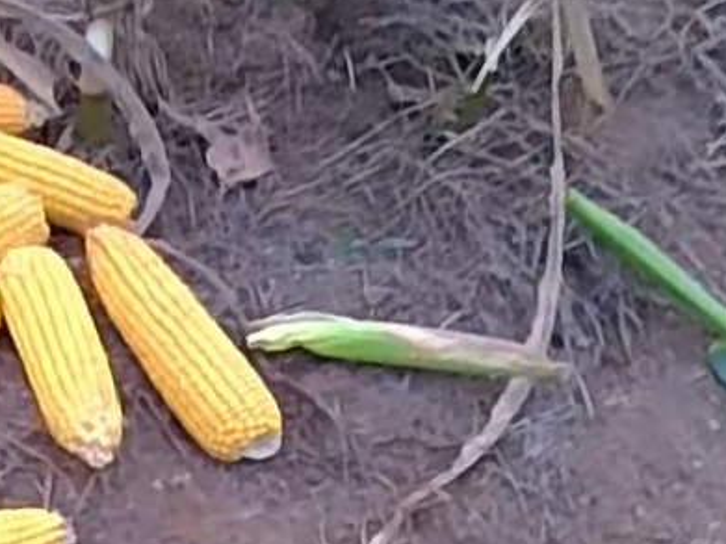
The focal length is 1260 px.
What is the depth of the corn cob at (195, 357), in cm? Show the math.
Opposite edges: (89, 230), (266, 459)
Real size ~ 20.6 cm
Size in the image = sqrt((266 - 89)**2 + (459 - 230)**2) = 289 px
Distance = focal length * real size / size in the image = 1260 * 20.6 / 289 = 89.8 cm
